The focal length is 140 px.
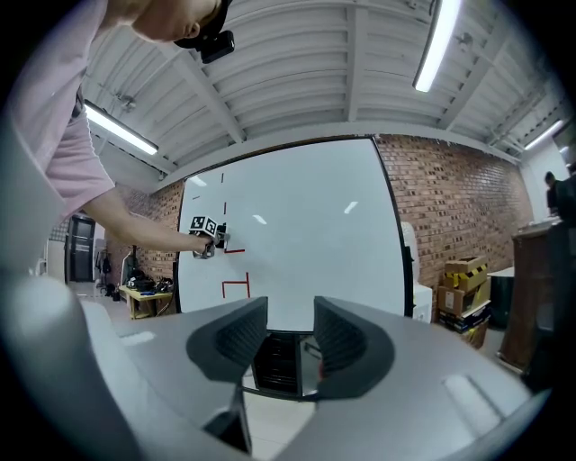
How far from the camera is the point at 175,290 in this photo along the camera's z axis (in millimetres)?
654

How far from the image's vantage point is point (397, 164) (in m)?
1.182

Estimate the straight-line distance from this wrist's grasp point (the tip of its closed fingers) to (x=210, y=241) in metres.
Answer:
0.488

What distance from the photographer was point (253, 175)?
66.1 cm

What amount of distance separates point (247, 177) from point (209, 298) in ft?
2.163

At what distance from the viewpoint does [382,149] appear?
4.085 feet

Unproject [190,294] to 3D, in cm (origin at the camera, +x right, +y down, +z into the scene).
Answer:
(-56.2, 36.9, 62.9)

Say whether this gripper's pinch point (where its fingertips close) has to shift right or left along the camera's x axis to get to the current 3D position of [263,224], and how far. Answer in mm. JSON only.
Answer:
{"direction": "left", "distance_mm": 109}

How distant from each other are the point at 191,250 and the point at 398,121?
9.143 feet

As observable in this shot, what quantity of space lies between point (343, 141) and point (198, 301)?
113.6 cm

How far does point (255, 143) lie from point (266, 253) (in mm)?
1670

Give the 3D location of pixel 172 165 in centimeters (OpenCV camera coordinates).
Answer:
(-222.5, -123.2, 196.9)

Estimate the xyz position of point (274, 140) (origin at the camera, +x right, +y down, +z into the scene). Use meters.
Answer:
(-0.183, -1.135, 1.548)

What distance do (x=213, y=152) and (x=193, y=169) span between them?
42.7cm

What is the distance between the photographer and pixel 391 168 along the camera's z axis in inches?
46.94

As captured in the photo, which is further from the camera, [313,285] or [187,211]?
[187,211]

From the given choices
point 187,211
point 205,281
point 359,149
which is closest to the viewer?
point 359,149

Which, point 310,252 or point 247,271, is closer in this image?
point 310,252

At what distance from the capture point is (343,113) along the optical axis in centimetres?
145.9

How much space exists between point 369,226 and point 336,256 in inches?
7.19

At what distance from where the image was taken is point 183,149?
1.744 metres

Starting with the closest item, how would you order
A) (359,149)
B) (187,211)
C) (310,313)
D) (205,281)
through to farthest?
(310,313), (359,149), (205,281), (187,211)

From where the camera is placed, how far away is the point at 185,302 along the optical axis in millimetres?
629

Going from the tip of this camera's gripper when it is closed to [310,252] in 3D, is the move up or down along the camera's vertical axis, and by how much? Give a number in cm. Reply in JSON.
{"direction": "down", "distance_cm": 3.8}

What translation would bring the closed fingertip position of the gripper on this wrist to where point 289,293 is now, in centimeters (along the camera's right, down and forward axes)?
(0.7, 20.5, 41.8)

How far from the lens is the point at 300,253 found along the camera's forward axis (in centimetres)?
54.4

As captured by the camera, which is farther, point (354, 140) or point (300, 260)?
point (354, 140)
